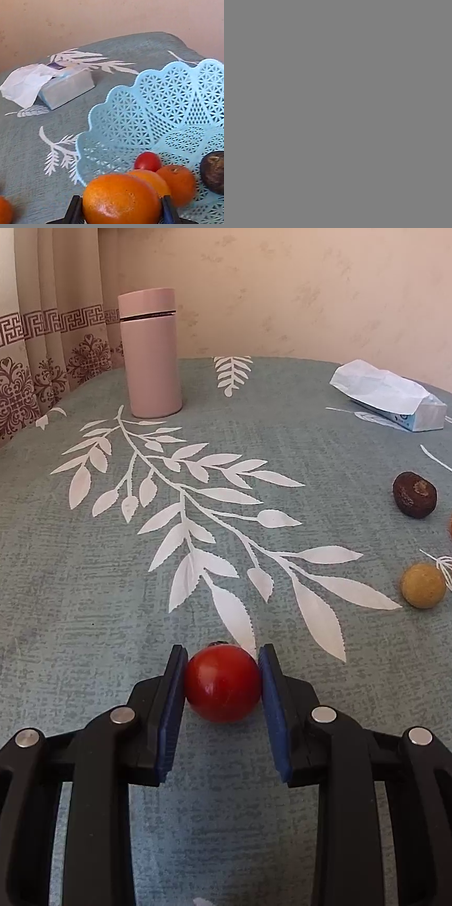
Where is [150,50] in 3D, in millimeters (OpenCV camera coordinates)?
(84, -138, 498)

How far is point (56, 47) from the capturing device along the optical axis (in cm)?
111.9

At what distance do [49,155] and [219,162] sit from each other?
21.0 cm

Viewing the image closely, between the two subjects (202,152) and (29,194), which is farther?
(29,194)

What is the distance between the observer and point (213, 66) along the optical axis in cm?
25.4

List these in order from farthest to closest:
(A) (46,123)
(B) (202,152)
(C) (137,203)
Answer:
(A) (46,123) → (B) (202,152) → (C) (137,203)

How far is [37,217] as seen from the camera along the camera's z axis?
215 millimetres

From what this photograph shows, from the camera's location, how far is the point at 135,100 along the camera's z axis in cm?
27.8

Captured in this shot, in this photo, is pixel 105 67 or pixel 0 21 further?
pixel 0 21

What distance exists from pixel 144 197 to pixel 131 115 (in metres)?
0.174

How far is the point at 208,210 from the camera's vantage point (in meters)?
0.173

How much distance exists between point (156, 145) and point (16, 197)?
177 mm

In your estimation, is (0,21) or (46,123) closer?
(46,123)

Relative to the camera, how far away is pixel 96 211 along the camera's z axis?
0.101 meters

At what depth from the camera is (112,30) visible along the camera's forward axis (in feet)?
3.698

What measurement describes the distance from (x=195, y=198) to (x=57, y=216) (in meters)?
0.135

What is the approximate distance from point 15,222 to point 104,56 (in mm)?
406

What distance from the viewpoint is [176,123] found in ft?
0.884

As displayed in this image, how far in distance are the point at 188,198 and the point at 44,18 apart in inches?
43.02

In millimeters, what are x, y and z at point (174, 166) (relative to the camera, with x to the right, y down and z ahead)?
(53, 45, 188)

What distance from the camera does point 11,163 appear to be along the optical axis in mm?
302

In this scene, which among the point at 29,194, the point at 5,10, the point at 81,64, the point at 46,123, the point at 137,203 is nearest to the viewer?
the point at 137,203

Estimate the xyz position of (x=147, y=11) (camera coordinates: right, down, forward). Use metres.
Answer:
(0.174, -0.522, 1.104)
